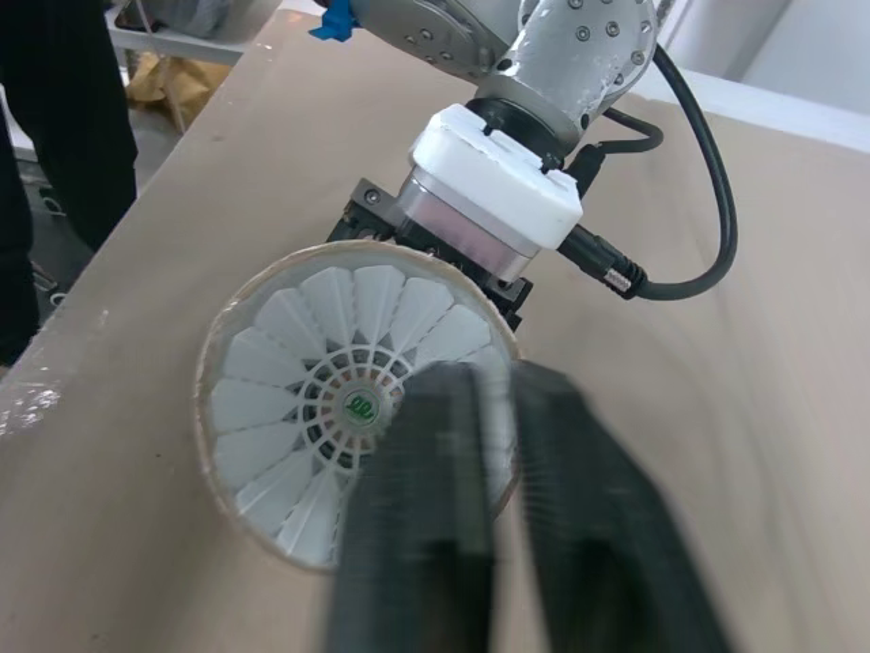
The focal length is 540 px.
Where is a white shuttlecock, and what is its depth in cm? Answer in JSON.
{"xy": [313, 353], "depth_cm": 12.1}
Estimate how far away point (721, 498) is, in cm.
26.5
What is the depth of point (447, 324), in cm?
12.0
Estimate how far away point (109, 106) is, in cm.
85.9
